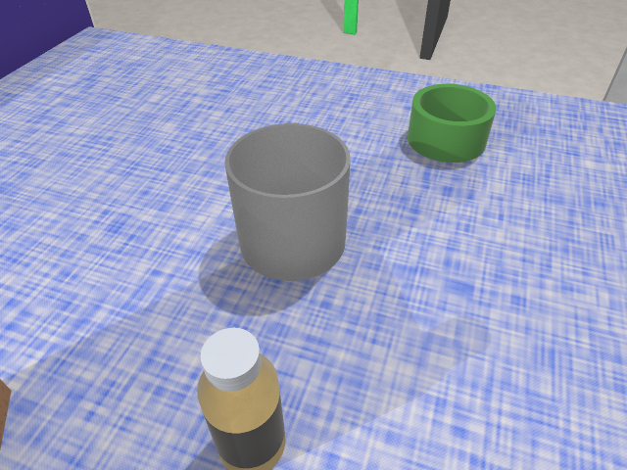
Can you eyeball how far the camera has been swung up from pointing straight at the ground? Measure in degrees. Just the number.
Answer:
45
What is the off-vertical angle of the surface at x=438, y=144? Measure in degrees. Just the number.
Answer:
0
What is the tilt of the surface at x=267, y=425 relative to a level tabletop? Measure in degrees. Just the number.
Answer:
90
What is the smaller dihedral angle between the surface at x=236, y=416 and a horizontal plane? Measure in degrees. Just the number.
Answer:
66
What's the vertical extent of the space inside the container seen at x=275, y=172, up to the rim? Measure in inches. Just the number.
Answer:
3.5
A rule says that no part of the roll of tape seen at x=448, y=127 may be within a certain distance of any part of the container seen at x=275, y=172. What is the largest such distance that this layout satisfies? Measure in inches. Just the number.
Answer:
5.8
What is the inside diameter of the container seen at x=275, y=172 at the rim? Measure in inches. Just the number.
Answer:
3.7
